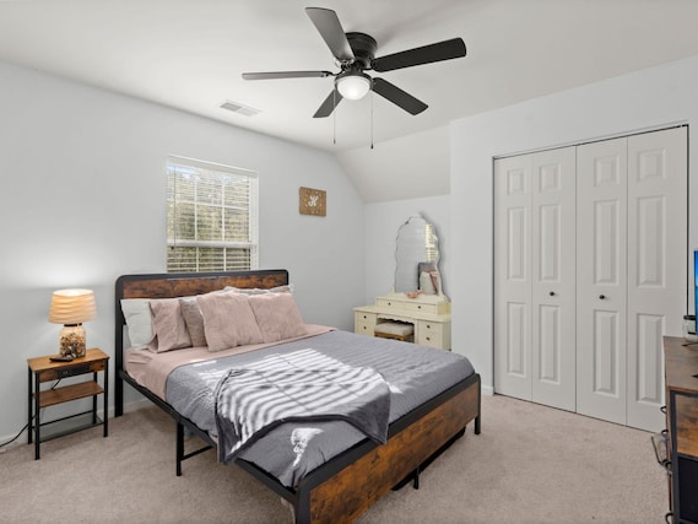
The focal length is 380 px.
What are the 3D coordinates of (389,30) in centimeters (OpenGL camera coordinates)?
(24, 136, -221)

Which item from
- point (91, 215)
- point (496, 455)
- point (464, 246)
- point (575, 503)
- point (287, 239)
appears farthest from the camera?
point (287, 239)

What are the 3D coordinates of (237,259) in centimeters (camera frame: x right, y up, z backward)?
(-119, 3, -403)

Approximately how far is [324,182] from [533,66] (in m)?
2.73

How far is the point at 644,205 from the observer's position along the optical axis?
9.10 feet

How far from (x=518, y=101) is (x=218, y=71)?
2462mm

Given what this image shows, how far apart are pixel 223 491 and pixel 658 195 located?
345cm

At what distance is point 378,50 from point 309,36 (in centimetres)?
45

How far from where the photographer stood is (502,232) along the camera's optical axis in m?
3.48

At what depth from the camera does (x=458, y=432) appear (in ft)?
8.36

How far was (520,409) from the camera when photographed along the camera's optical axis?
320cm

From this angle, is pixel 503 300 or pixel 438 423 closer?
pixel 438 423

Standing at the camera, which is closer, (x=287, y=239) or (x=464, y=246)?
(x=464, y=246)

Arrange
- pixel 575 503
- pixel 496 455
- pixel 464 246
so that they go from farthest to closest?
pixel 464 246 → pixel 496 455 → pixel 575 503

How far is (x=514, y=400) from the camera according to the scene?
3389 mm

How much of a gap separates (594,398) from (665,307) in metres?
0.87

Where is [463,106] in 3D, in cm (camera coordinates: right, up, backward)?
(102, 139, -337)

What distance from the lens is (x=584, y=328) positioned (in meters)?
3.06

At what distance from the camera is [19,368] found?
265 cm

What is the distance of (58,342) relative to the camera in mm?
2838

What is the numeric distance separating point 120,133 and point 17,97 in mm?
658

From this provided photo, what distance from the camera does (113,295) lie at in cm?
311

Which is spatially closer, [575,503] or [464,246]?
[575,503]
